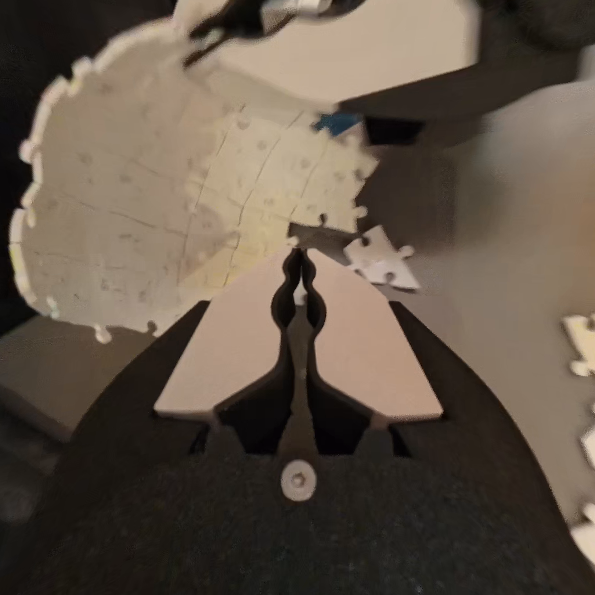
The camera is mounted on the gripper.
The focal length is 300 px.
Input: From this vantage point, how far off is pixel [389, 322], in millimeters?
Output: 87
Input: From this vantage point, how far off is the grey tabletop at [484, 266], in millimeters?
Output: 147
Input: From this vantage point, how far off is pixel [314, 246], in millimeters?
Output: 171
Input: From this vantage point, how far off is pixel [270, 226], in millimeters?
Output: 172
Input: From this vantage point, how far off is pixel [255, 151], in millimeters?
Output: 144
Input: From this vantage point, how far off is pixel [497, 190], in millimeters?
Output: 150
